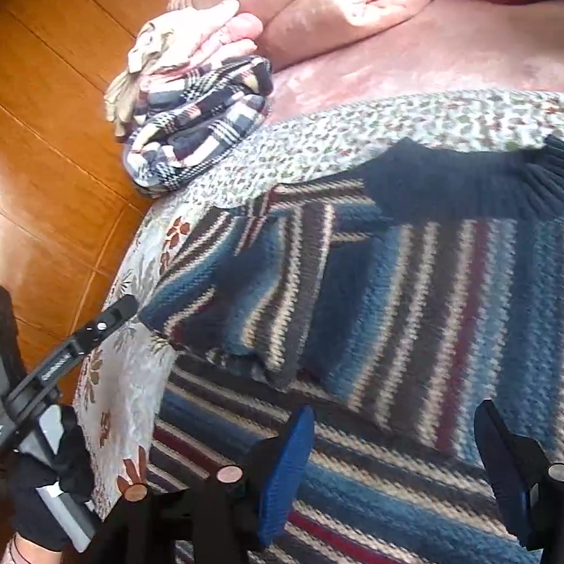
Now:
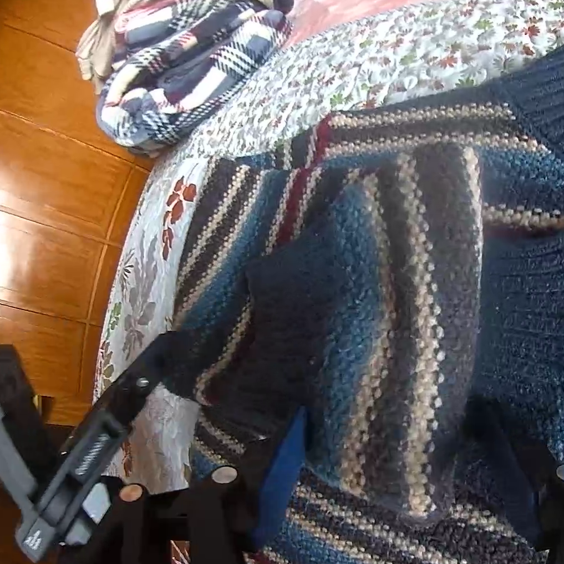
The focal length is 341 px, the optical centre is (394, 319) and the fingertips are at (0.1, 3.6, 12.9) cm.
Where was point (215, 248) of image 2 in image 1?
[200, 259]
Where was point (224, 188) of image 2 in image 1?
[210, 225]
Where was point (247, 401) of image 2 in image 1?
[194, 334]
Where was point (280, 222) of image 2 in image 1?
[241, 246]
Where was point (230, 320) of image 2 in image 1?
[198, 292]
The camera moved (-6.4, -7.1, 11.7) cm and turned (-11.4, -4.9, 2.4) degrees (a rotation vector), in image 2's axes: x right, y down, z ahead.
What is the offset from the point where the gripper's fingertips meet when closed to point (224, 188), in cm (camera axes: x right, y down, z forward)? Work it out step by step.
Same point in image 1: (210, 225)
Lens distortion: significant, but it mostly cancels in the depth
With the camera's turn undone = (210, 225) rotated by (11.4, 4.9, -2.4) degrees = (229, 160)
Shift in y = 160 − 188 = -28 px
Pixels from centre = 160 − 319 = -159 px
Depth = (focal length × move down − pixels from centre × move ahead) ÷ shift = (341 × (-7.1) − (-159) × 11.7) ÷ (-28) = (-2421.1 − (-1860.3)) ÷ (-28) = -560.8 ÷ (-28) = 20.0 cm
Right of the camera ≈ -11.6 cm
Down from the camera ≈ -8.9 cm
From the fingertips = (right, down, depth) − fingertips = (-11.6, -8.9, 20.0) − (0.1, 3.6, 12.9) = (-11.7, -12.5, 7.1) cm
If I closed now, would that point be between the fingertips? no
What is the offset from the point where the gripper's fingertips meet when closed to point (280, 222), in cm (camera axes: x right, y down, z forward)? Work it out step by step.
Same point in image 1: (241, 246)
Lens distortion: too large to triangulate
Depth by eye ≈ 17.8 cm
Right of the camera ≈ -6.4 cm
Down from the camera ≈ -5.4 cm
From the fingertips = (right, down, depth) − fingertips = (-6.4, -5.4, 17.8) − (0.1, 3.6, 12.9) = (-6.5, -9.0, 4.9) cm
If I closed now, would that point be between the fingertips? no
